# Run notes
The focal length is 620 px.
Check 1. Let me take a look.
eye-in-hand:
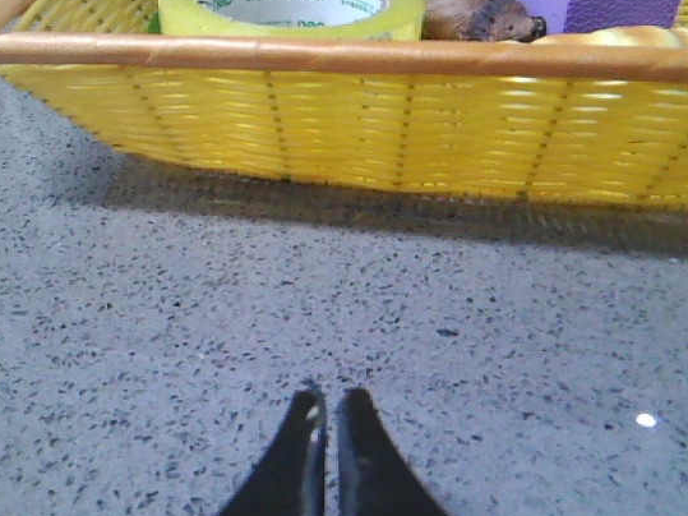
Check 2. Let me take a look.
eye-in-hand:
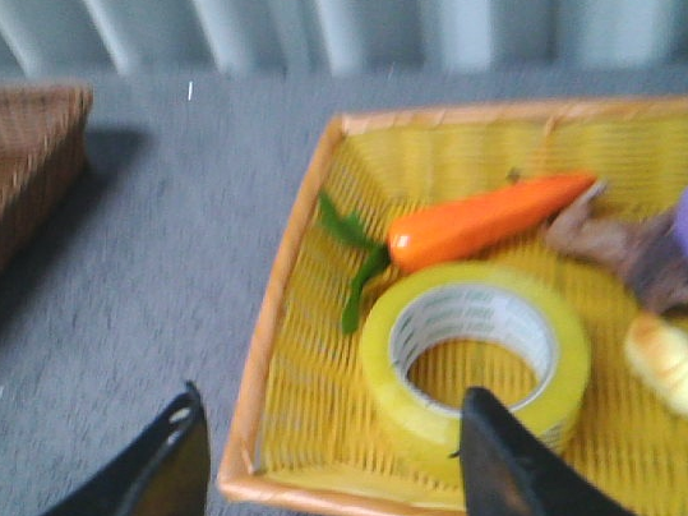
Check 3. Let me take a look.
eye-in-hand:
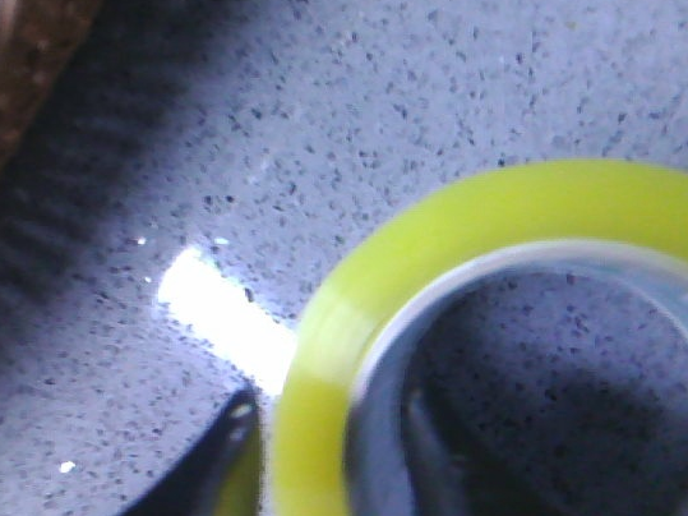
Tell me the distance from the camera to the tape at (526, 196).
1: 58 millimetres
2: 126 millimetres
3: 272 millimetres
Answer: 2
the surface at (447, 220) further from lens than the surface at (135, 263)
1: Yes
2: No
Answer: 2
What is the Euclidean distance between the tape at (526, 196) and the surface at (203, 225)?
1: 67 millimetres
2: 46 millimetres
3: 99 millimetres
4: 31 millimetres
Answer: 3
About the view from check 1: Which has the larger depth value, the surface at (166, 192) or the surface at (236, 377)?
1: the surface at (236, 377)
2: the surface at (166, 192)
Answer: 2
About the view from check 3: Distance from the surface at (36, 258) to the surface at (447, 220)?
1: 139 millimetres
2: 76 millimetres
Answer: 1
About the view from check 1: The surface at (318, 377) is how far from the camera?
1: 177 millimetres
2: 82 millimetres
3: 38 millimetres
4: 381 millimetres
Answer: 1
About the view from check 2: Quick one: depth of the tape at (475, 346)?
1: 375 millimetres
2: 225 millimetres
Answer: 1
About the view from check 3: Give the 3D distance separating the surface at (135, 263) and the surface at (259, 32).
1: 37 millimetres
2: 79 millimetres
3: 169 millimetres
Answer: 2
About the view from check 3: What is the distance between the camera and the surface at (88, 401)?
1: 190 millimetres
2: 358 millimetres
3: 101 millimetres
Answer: 1
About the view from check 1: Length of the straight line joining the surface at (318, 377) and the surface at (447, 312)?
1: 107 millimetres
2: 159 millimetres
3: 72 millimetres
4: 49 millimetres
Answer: 4
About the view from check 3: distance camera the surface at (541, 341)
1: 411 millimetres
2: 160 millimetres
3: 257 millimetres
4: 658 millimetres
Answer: 2
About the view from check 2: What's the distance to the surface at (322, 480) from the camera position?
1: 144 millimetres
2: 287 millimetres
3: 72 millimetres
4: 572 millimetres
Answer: 2
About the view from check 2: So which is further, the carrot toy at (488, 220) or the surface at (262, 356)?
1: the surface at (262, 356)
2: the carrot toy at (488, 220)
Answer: 2
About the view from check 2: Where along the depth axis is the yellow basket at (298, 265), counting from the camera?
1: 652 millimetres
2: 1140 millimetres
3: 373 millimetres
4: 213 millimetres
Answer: 3
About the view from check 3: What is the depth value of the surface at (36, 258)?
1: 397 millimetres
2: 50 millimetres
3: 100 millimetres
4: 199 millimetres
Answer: 4
